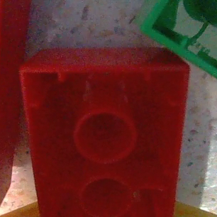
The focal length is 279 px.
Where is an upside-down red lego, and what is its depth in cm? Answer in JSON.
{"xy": [106, 151], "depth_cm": 5.7}
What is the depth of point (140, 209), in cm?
6.6
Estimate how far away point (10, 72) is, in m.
0.062
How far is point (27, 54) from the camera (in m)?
0.074
